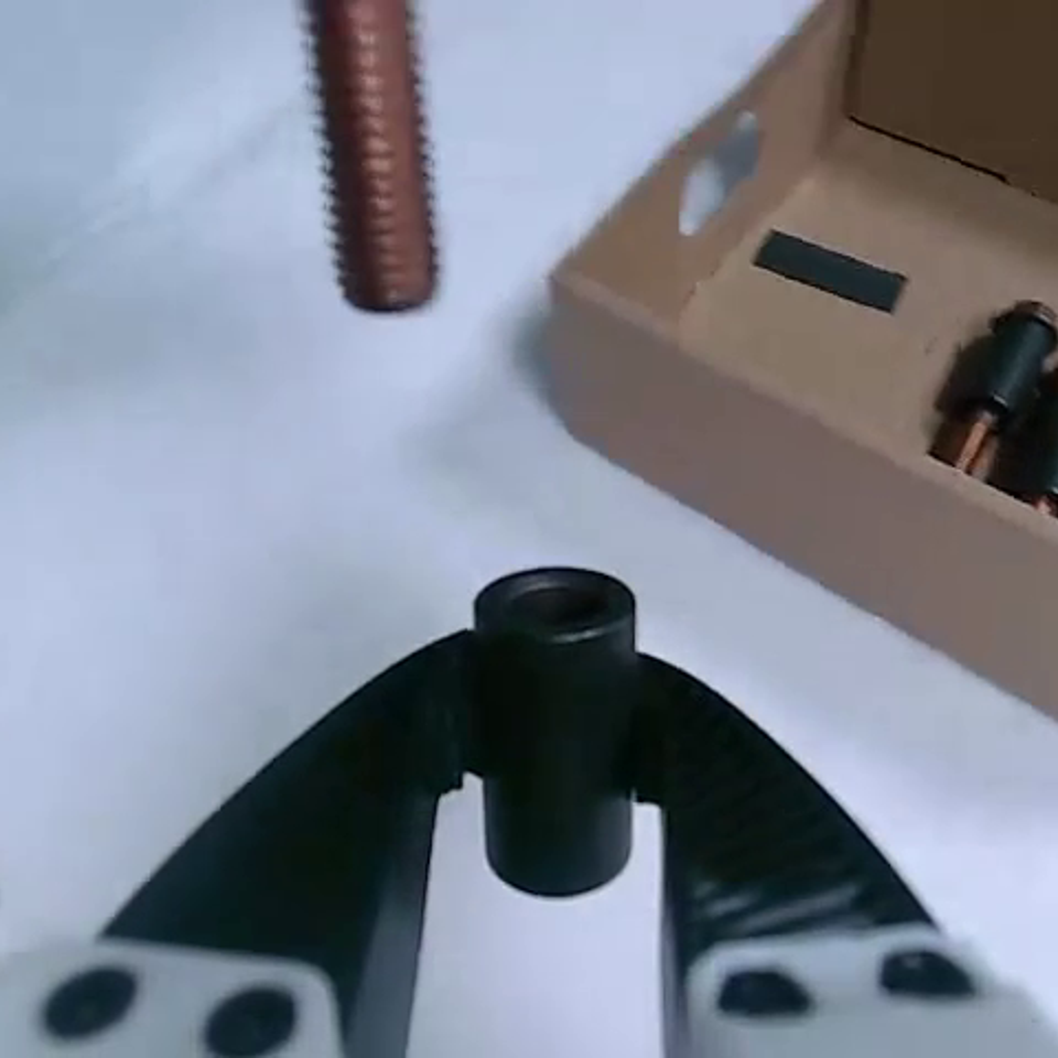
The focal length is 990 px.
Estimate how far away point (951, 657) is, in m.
0.261
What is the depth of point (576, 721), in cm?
12.5
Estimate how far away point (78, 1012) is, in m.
0.072
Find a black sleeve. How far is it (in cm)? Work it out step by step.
Position in the image: (554, 772)
Opposite edges: (557, 567), (557, 895)
Span in the image = 895 - 567 = 328 px
True span ≈ 4.5 cm
Distance from the camera = focal length × true span / span in the image = 990 × 4.5 / 328 = 13.6 cm
